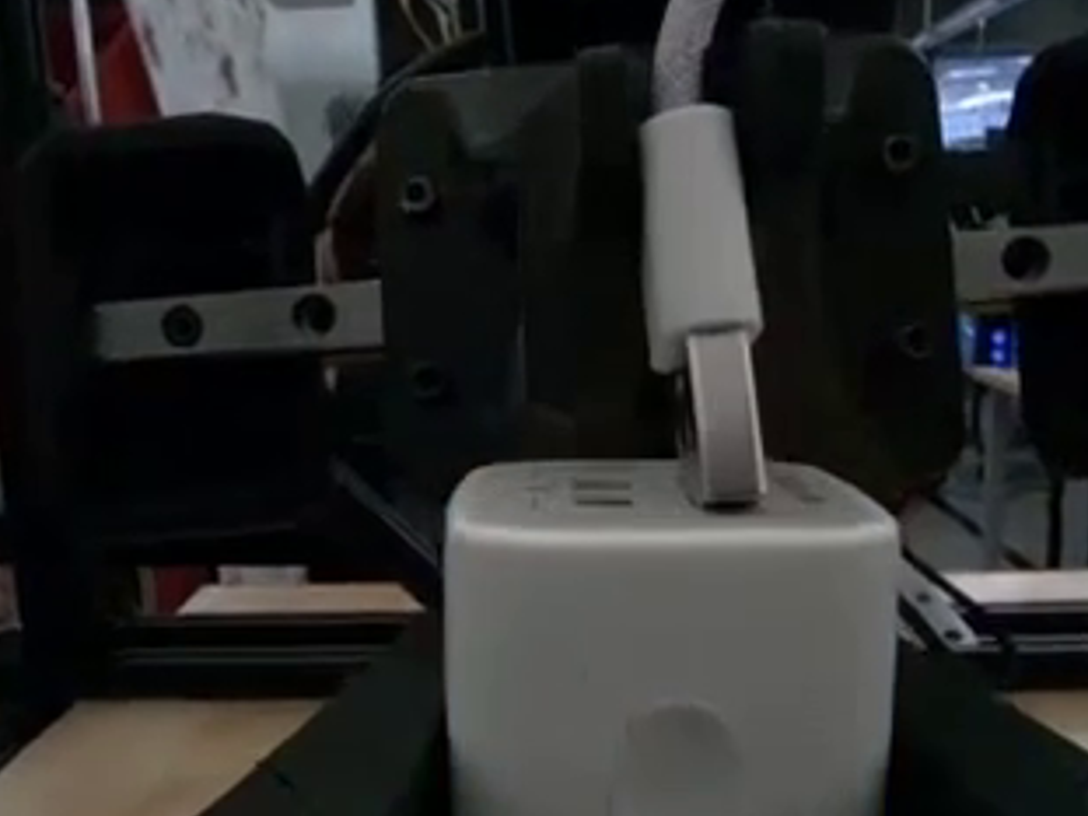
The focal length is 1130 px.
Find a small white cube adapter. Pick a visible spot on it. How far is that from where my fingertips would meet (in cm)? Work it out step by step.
Where the fingertips would meet: at (640, 665), depth ≈ 10.9 cm
Small white cube adapter: at (666, 628), depth ≈ 7.6 cm
Forward = object depth - fingertip depth = 7.6 - 10.9 = -3.3 cm
Right of the fingertips ≈ -0.2 cm
Down from the fingertips ≈ -0.8 cm
Distance = √(forward² + right² + down²) = √((-3.3)² + (-0.2)² + (-0.8)²) = 3.4 cm
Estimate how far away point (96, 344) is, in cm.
17.9
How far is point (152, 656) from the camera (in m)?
0.56
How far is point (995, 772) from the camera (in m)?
0.07
